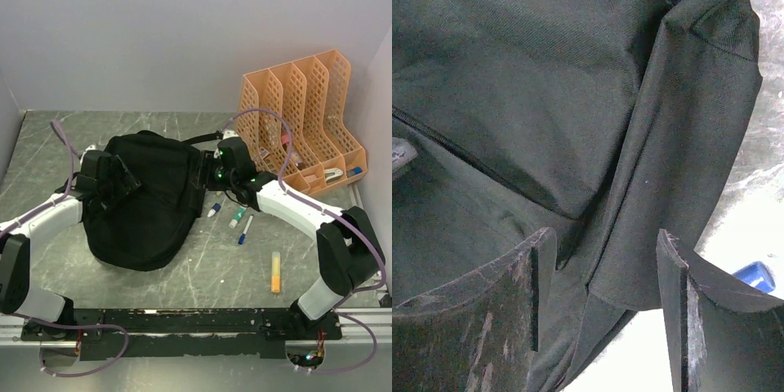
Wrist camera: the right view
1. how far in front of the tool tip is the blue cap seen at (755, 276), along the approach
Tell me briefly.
Estimated 2.2 cm.
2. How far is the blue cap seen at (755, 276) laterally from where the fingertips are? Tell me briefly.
My estimate is 9.1 cm right.
